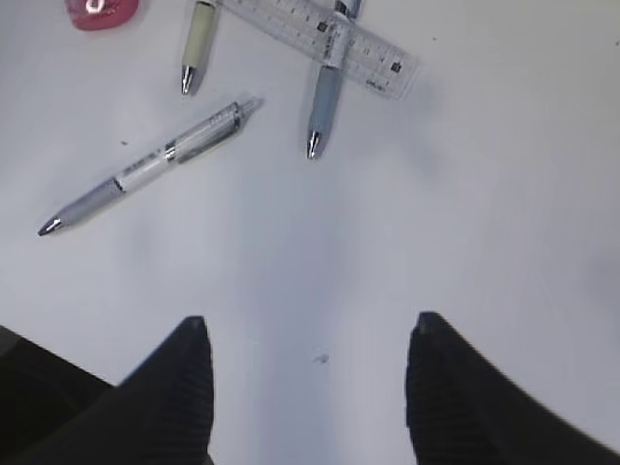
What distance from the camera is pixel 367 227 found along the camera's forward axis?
341 millimetres

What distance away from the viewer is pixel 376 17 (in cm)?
34.0

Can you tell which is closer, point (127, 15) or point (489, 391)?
point (489, 391)

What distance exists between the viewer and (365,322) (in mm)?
341

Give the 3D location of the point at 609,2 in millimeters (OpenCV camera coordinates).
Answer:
(181, -139, 339)

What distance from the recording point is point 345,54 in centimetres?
33.7

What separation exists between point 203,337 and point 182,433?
0.02m

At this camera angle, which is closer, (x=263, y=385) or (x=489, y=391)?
(x=489, y=391)

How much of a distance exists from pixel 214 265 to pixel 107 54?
0.14 metres

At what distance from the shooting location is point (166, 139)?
0.34 m

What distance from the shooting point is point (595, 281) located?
0.34m

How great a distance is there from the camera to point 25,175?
13.50 inches

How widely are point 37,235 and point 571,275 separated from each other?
1.052ft

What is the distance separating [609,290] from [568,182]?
68mm

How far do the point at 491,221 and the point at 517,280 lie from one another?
1.50 inches

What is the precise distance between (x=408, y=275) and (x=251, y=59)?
0.16m

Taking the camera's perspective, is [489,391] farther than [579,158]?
No

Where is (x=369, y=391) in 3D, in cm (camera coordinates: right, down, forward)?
(3.6, 9.5, 34.2)

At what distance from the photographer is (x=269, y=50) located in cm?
34.0

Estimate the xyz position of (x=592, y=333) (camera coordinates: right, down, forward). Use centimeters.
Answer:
(16.8, 6.0, 33.9)

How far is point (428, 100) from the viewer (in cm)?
34.0
